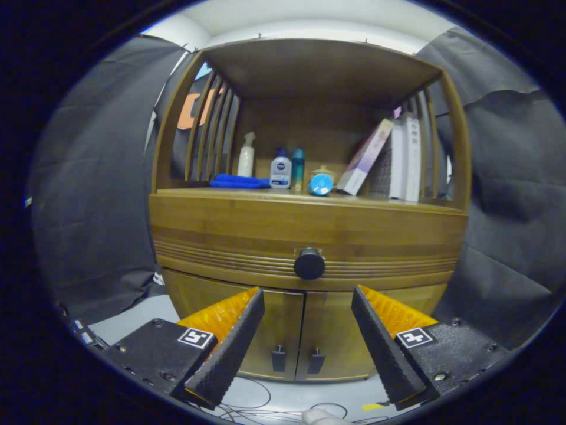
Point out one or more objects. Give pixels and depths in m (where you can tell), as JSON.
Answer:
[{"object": "blue cloth", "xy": [239, 182], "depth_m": 0.527}, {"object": "white spray bottle", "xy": [245, 154], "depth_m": 0.608}, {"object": "cabinet", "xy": [209, 294]}, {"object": "white lotion bottle", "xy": [281, 169], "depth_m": 0.601}, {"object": "blue-capped tube", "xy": [320, 184]}, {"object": "drawer", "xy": [221, 236]}]

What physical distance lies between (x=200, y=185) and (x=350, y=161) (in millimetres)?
469

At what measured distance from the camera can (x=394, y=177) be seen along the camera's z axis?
1.392 feet

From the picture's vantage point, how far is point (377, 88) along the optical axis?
0.375 meters

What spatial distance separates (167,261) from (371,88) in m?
0.684

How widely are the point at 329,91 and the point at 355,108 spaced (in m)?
0.155

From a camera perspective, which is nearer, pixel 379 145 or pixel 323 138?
pixel 379 145

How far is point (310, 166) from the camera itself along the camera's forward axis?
24.81 inches

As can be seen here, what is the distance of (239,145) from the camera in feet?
2.107

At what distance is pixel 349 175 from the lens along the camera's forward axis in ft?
1.546

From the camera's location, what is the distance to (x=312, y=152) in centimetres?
62.0

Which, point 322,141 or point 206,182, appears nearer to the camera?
point 206,182

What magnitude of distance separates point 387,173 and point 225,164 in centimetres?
49.0

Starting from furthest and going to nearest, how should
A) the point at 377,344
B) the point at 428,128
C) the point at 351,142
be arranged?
1. the point at 351,142
2. the point at 428,128
3. the point at 377,344

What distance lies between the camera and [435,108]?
0.636 meters

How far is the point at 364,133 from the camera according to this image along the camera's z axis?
0.577 metres

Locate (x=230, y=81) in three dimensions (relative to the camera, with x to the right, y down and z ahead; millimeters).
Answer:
(-173, -435, 407)

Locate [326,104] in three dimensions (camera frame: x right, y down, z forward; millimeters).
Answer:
(140, -452, 568)
